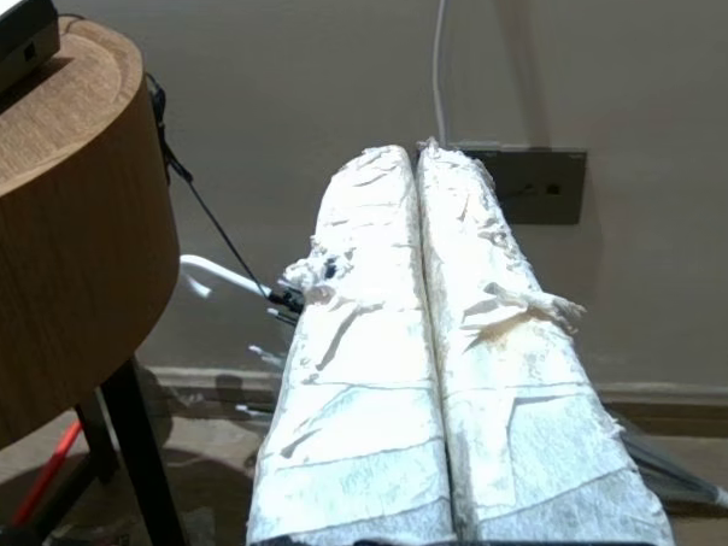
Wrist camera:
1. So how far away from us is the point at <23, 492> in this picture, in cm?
That's 101.6 cm.
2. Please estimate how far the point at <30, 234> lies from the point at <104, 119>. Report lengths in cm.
The distance is about 9.1 cm.
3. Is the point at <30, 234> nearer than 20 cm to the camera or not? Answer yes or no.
no
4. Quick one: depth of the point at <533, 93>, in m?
Estimated at 0.758 m.
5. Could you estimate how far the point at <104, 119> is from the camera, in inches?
That's 18.5 in.
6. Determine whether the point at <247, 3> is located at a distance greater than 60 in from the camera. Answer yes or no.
no
